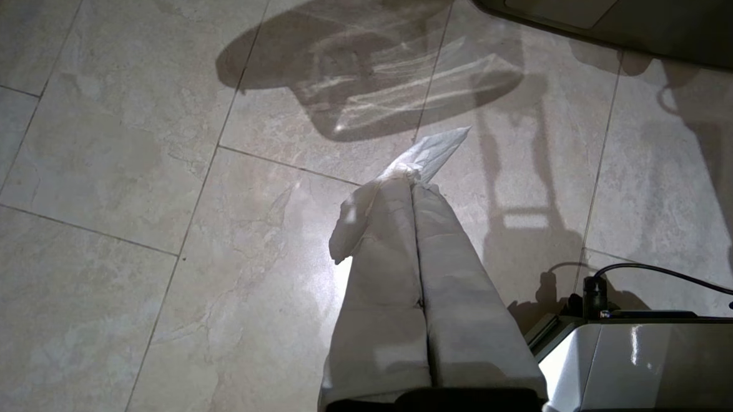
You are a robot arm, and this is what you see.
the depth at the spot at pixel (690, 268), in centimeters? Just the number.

70.4

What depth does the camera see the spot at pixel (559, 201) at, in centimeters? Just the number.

72.3

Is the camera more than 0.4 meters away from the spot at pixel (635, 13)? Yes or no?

Yes.

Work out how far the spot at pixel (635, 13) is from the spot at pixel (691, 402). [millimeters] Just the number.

595

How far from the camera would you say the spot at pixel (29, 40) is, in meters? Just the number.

0.762

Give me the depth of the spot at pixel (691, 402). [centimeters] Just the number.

43.2

